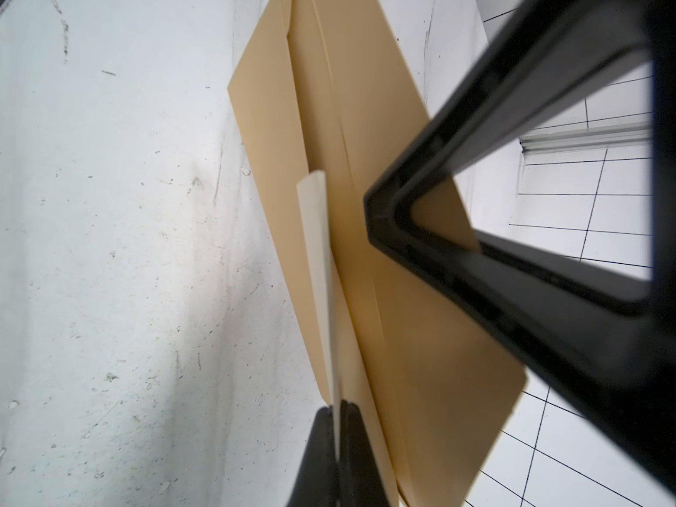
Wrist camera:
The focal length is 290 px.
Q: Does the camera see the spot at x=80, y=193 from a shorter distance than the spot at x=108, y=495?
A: yes
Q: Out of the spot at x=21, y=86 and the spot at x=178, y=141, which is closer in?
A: the spot at x=21, y=86
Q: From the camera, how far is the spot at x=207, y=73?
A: Close to 20.0 centimeters.
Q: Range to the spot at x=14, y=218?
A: Around 14.8 centimeters.
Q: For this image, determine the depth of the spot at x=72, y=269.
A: I'd say 16.5 centimeters.
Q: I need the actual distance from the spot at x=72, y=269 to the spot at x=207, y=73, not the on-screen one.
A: About 14.2 centimeters.
